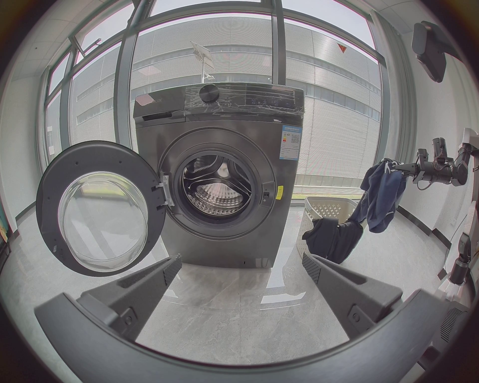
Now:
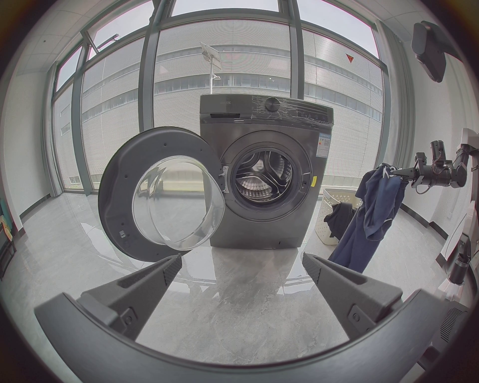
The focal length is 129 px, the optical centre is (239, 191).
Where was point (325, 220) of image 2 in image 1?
[303, 237]
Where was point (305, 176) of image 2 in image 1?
[266, 186]
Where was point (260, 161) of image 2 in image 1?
[224, 166]
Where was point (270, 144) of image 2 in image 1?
[214, 146]
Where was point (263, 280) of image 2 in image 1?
[219, 305]
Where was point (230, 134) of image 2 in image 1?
[164, 138]
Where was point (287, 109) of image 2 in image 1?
[231, 96]
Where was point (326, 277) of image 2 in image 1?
on the gripper
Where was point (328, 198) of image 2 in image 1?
[309, 210]
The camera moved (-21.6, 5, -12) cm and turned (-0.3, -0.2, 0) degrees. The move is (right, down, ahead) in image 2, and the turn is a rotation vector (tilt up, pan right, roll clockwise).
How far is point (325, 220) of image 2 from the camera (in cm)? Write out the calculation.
Same point in image 1: (303, 237)
Lens distortion: too large to triangulate
Depth ≈ 73.0 cm
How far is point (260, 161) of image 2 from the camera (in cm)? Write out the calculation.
Same point in image 1: (224, 166)
Lens distortion: small
Corrected for the turn = (224, 166) rotated by (0.3, 0.2, 0) degrees = (224, 165)
Shift in x = 224 - 260 = -36 px
Pixels from centre = 224 - 239 = -15 px
Depth = (focal length × move right - pixels from centre × move ahead) / shift = (129 × (-21.6) - (-15) × (-12)) / (-36) = (-2786.4 - 180) / (-36) = -2966.4 / (-36) = 82.4 cm
